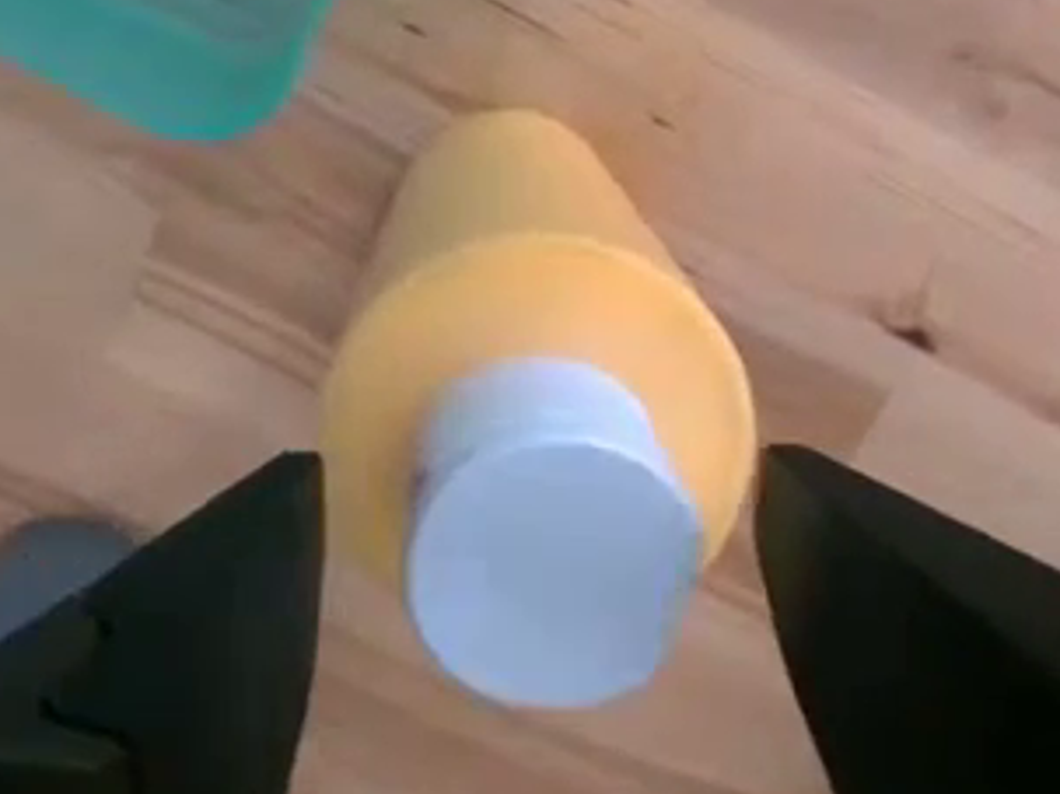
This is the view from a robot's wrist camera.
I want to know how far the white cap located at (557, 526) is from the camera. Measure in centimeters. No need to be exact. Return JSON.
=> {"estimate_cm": 9}
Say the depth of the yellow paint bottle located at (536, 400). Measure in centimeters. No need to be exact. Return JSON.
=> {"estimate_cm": 10}
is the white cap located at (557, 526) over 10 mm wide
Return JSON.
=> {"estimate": true}
